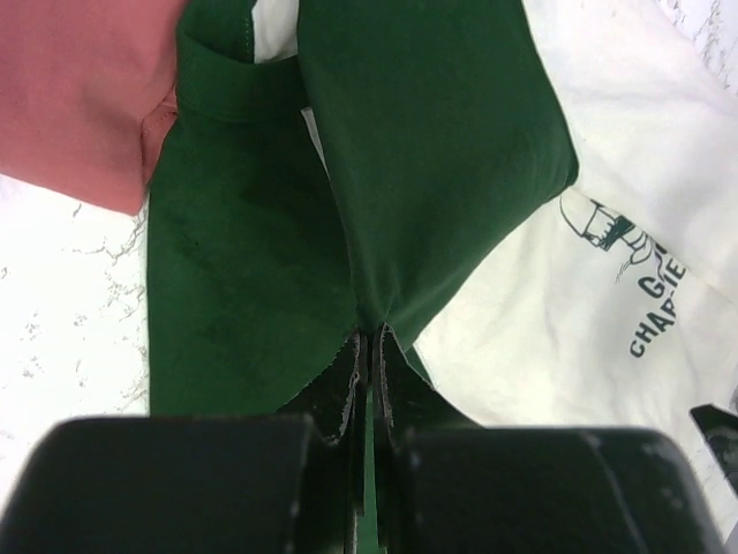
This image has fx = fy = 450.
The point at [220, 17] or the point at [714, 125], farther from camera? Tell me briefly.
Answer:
The point at [714, 125], by depth.
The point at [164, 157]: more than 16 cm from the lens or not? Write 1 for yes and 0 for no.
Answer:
1
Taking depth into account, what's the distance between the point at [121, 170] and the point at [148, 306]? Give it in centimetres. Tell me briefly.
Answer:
About 7.2 cm.
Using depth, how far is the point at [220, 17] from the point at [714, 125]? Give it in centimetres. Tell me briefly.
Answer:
Around 41.1 cm.
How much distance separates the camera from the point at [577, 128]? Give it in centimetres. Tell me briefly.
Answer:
32.3 cm.
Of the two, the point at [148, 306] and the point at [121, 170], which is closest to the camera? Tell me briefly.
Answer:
The point at [121, 170] is in front.
